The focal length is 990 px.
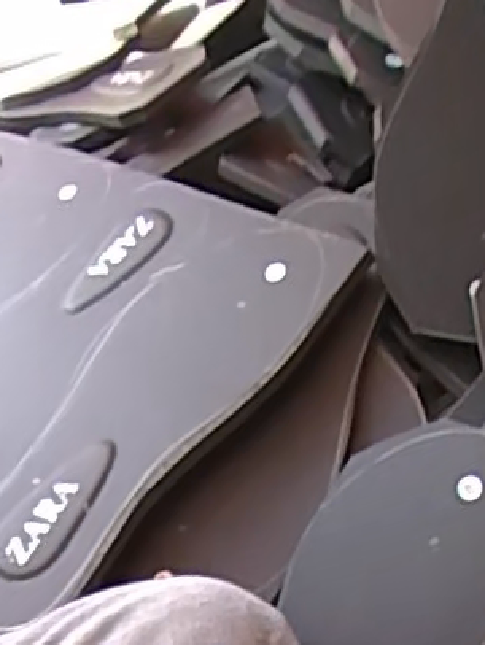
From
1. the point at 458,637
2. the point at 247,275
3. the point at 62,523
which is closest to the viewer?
the point at 458,637

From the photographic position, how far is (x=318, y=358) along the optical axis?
492 millimetres

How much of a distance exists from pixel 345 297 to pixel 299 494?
0.337 feet

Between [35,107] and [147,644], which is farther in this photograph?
[35,107]

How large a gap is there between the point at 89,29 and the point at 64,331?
14.49 inches

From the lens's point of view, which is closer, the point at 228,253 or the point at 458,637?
the point at 458,637

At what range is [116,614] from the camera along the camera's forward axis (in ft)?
1.221

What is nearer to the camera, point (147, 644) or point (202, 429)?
point (147, 644)

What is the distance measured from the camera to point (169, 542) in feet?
1.579

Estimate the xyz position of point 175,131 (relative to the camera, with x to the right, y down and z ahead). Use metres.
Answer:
(-0.042, -0.120, 0.636)

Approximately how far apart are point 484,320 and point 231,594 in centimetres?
19.4

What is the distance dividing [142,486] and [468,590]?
16.0 cm

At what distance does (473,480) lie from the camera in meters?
0.428

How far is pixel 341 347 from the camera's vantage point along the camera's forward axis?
1.613 ft

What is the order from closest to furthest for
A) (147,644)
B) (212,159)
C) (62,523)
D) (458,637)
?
1. (147,644)
2. (458,637)
3. (62,523)
4. (212,159)

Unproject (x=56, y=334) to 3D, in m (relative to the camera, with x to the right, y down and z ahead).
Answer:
(-0.102, 0.007, 0.548)

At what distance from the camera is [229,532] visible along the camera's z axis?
0.492m

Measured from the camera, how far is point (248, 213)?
55.4cm

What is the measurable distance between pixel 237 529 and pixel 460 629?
131 mm

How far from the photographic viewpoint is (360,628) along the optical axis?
428 mm

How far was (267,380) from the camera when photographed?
48.4 cm

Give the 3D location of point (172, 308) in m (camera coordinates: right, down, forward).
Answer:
(-0.038, -0.007, 0.540)

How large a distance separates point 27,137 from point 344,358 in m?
0.317
